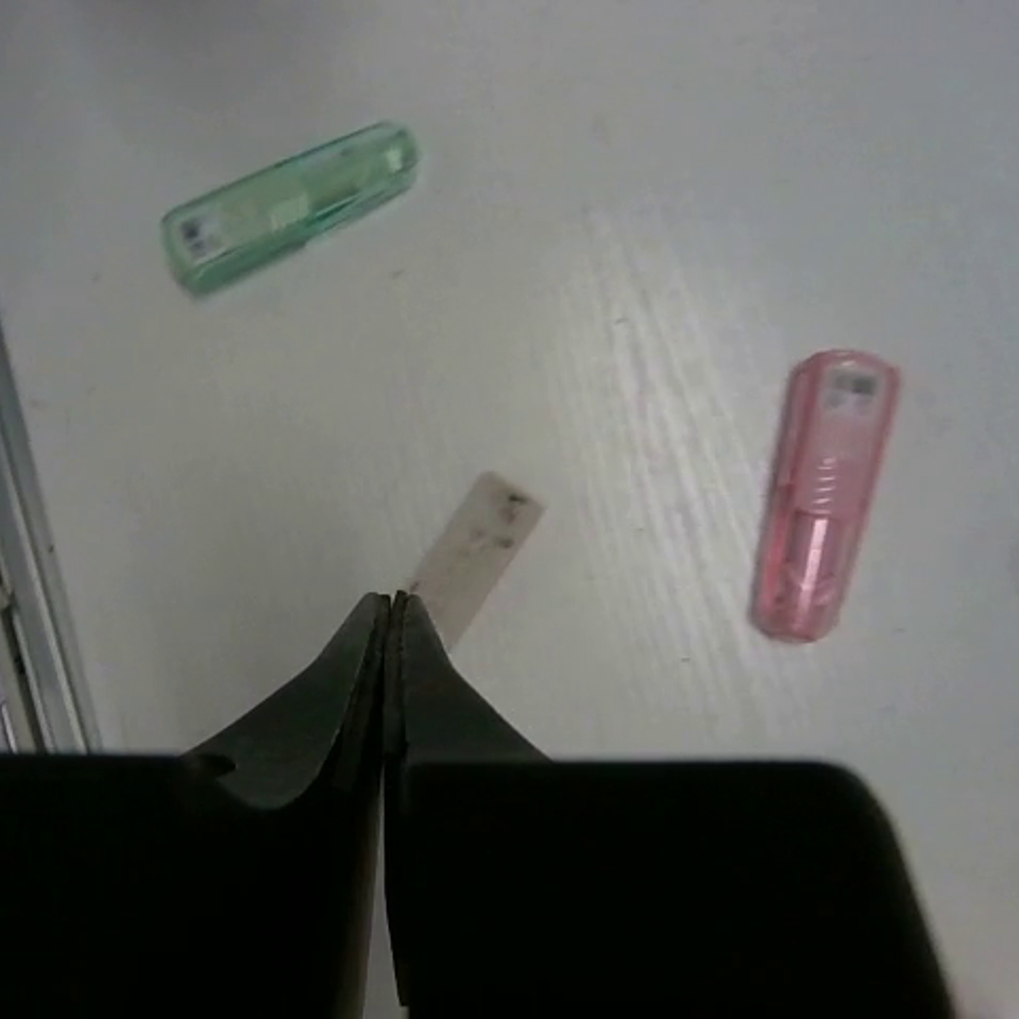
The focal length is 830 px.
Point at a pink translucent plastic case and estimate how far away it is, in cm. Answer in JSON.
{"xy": [843, 391], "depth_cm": 23.7}
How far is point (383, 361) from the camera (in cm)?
26.5
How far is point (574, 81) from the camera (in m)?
0.26
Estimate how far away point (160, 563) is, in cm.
26.9
